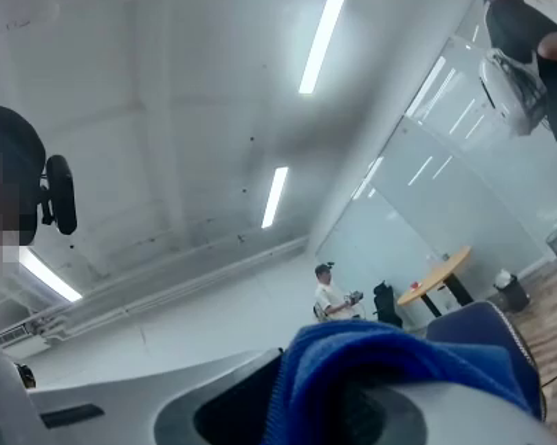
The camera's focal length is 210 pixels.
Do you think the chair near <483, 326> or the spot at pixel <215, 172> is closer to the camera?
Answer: The chair near <483, 326>.
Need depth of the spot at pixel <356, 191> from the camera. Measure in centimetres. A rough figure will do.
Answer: About 319cm.
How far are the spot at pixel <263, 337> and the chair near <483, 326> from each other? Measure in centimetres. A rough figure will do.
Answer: About 359cm.
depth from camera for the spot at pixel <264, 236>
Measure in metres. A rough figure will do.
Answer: About 4.64m.
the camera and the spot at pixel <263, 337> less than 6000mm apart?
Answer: Yes.
